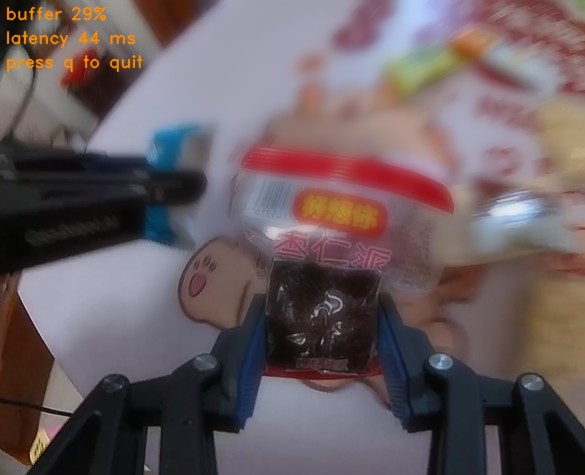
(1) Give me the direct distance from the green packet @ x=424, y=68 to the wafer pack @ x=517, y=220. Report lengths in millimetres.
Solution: Approximately 168 mm
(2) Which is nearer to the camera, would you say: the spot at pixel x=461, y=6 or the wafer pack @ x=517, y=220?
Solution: The wafer pack @ x=517, y=220
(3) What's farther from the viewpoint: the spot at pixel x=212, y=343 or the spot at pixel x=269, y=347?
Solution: The spot at pixel x=212, y=343
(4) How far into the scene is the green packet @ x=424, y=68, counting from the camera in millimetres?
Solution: Approximately 233 mm
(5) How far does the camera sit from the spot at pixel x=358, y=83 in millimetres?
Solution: Approximately 266 mm
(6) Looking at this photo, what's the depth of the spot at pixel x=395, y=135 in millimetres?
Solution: Approximately 232 mm
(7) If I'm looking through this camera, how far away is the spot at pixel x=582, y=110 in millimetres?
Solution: Approximately 157 mm
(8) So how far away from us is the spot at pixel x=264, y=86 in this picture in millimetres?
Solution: Approximately 299 mm
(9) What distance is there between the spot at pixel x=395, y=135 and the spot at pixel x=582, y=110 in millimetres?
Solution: Approximately 168 mm
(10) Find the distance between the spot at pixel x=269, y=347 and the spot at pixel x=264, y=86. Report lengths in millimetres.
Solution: Approximately 274 mm
